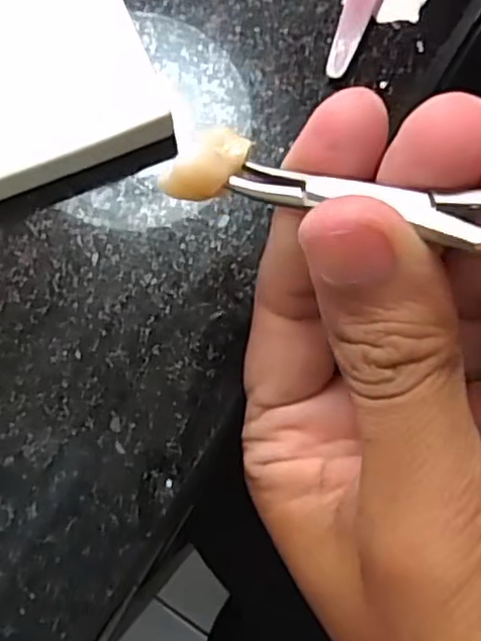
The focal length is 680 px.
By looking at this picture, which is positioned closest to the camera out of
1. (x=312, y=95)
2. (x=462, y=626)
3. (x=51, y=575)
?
(x=462, y=626)

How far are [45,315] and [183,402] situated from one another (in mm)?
37

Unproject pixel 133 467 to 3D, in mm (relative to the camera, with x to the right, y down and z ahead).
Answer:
(-23, 30, 145)

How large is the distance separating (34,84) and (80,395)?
2.92 inches

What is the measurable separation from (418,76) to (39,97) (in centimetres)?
9.3

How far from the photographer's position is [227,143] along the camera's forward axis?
121 millimetres

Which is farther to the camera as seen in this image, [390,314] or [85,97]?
[85,97]

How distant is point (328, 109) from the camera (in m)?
0.111

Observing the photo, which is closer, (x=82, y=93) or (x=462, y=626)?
(x=462, y=626)

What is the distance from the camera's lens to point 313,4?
17.2 centimetres

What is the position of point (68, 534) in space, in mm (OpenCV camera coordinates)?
(-36, 43, 142)

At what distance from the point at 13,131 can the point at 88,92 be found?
0.78 inches

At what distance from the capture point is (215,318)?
0.152m

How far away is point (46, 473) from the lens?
14.5 cm

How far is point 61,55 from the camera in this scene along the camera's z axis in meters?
0.158

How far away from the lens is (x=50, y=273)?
155 mm

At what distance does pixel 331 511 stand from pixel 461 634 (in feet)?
0.105

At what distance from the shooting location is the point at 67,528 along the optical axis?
14.2cm

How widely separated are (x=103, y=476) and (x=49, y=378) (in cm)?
2.5

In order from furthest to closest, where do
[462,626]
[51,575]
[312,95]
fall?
[312,95] → [51,575] → [462,626]

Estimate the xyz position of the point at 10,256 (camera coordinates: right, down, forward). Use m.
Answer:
(-0.054, -0.015, 0.156)

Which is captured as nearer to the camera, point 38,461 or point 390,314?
point 390,314

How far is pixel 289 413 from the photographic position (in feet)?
0.470
